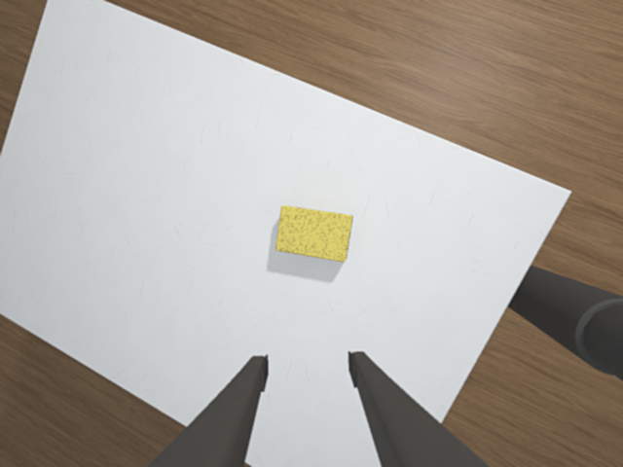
Q: Relative to the camera, is pixel [470, 138] nearer than pixel [341, 377]? Write 1 for yes and 0 for no.
A: 0
Q: When you look at this photo, can you tell me which of the two, pixel [515, 405] or the sponge at [313, 233], is positioned farther away from the camera that took it?
A: pixel [515, 405]
Q: Identify the one closer to the camera: pixel [137, 161] or pixel [162, 426].
A: pixel [137, 161]
Q: What's the depth to pixel [4, 190], in metres?
A: about 0.541 meters
